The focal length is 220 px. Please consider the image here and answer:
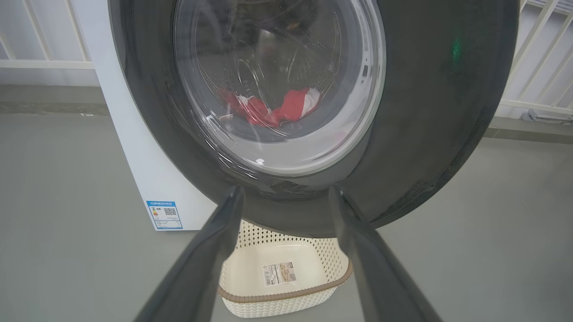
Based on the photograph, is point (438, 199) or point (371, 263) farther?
point (438, 199)

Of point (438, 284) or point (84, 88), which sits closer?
point (438, 284)

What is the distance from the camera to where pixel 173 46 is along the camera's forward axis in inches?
13.25

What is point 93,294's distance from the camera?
480 millimetres

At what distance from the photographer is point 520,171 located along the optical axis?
1161 mm

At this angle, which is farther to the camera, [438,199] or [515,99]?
[515,99]

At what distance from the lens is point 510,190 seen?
3.295 feet

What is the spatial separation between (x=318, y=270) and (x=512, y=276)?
61.1 centimetres

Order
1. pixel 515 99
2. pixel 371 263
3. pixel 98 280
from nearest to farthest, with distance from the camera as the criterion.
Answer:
pixel 371 263
pixel 98 280
pixel 515 99

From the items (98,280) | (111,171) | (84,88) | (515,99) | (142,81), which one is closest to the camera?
(142,81)

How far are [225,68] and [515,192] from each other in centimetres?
137.3

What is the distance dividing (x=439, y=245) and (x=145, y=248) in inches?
35.35

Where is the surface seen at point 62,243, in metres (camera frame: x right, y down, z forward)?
(-0.615, 0.191, 0.563)

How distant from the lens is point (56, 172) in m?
0.763

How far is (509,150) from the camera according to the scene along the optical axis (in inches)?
53.98

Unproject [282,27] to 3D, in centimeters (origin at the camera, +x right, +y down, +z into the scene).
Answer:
(-1.0, -28.2, 40.8)

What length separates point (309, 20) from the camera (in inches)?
15.56

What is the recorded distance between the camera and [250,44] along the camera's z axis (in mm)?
428

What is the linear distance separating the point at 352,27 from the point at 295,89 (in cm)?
16.8

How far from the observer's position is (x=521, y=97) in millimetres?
1544

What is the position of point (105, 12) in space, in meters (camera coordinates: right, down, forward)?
(-0.280, -0.250, 0.313)

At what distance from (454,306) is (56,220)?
3.760 ft

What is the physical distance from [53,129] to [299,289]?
4.357 feet
